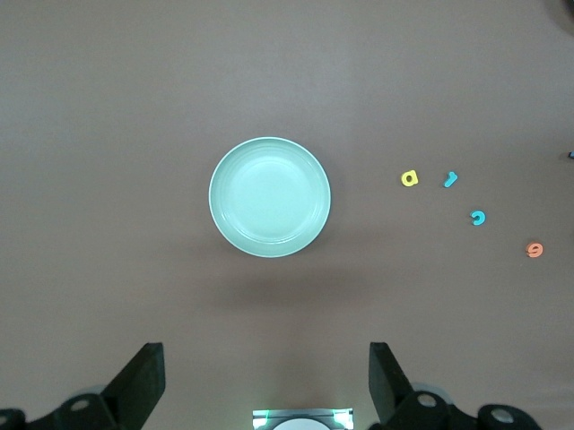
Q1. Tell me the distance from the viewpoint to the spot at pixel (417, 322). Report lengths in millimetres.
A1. 636mm.

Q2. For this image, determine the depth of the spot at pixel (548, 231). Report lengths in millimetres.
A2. 600mm.

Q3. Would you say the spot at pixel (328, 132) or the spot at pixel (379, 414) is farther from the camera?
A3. The spot at pixel (328, 132).

